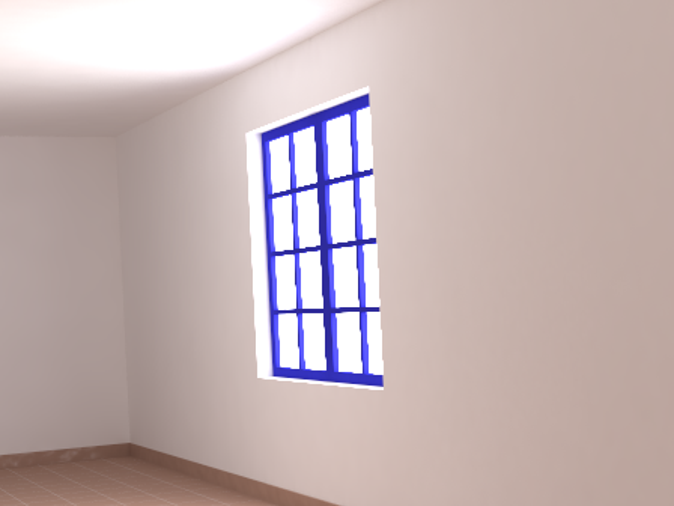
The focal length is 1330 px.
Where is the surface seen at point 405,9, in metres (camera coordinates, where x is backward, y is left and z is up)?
(-5.93, -0.31, 1.08)

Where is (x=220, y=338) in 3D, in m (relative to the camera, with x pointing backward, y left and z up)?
(-8.44, 0.73, -0.54)

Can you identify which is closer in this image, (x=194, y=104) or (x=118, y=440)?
(x=194, y=104)

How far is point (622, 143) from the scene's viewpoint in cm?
447

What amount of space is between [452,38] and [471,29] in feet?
0.56

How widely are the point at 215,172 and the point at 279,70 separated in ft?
4.08

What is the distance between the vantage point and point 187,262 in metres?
9.02

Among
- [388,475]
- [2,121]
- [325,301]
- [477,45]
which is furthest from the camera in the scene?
[2,121]

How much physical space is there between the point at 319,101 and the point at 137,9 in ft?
3.73

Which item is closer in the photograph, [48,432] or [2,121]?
[2,121]

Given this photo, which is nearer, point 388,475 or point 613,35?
point 613,35

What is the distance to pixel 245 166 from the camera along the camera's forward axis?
311 inches

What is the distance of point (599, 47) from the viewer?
458 centimetres

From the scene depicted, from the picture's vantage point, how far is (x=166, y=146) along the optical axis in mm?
9375

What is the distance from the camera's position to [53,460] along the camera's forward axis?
10307 millimetres

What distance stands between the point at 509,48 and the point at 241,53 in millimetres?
2478

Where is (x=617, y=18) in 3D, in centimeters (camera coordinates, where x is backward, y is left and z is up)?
(-447, -95, 79)

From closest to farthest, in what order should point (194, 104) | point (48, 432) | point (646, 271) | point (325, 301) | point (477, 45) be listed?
point (646, 271), point (477, 45), point (325, 301), point (194, 104), point (48, 432)

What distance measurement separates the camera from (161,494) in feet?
27.0

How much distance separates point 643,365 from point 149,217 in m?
5.96

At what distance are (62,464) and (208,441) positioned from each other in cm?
193

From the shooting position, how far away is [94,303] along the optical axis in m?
10.5

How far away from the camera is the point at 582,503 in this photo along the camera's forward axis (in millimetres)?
4744
